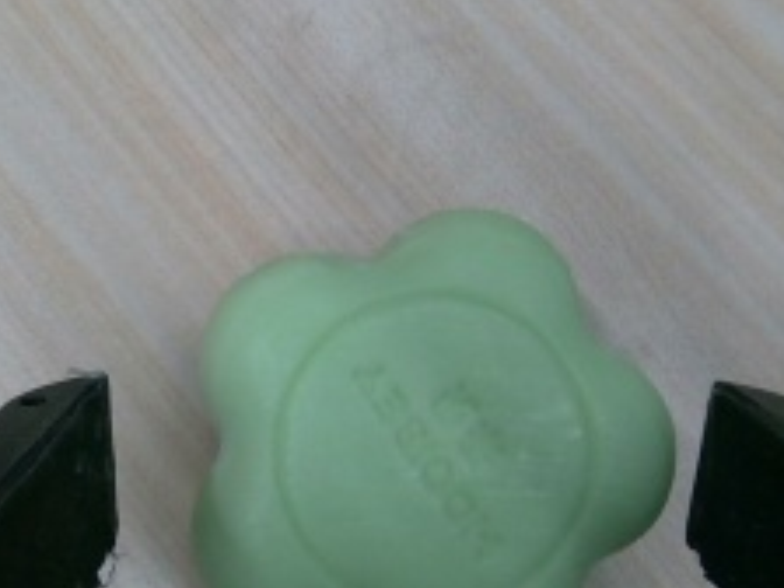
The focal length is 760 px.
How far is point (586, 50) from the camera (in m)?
0.135
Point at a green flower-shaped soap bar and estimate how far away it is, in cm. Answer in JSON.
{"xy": [446, 463], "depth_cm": 9.3}
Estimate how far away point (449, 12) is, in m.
0.134
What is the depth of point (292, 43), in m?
0.133
